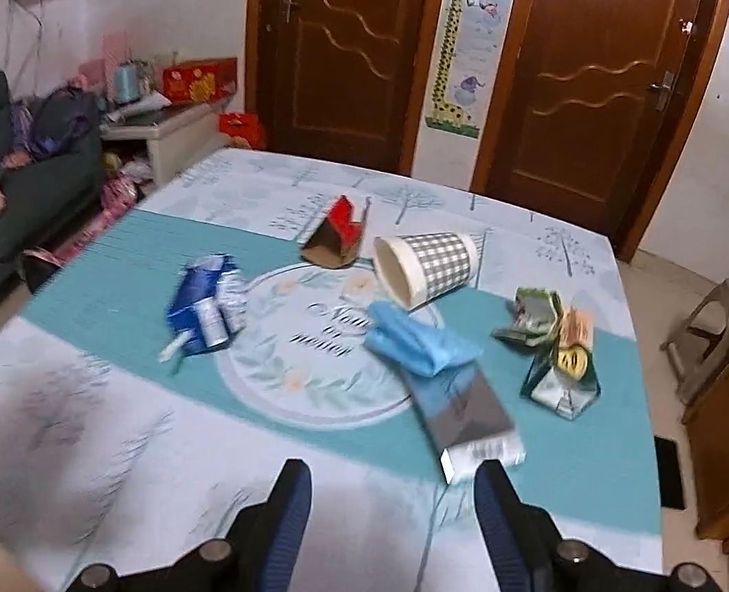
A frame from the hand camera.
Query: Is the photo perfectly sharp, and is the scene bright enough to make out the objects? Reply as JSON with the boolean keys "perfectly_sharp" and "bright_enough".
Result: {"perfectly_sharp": false, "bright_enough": true}
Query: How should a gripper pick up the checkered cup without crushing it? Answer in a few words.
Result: Gently, with a light squeeze
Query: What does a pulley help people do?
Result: A pulley helps people lift loads by changing the direction of a pulling force or reducing the effort needed.
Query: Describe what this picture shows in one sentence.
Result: A two-fingered black gripper faces a table with a teal and white patterned cloth, on which lie a checkered cup, a box with a blue crumpled item on it, and several crumpled packages, with two brown doors behind.
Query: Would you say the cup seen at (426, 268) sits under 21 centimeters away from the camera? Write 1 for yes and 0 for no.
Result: 0
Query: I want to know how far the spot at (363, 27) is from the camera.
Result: around 178.6 centimeters
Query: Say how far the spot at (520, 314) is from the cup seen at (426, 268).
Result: around 10.4 centimeters
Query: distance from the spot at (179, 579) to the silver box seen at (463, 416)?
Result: around 24.4 centimeters
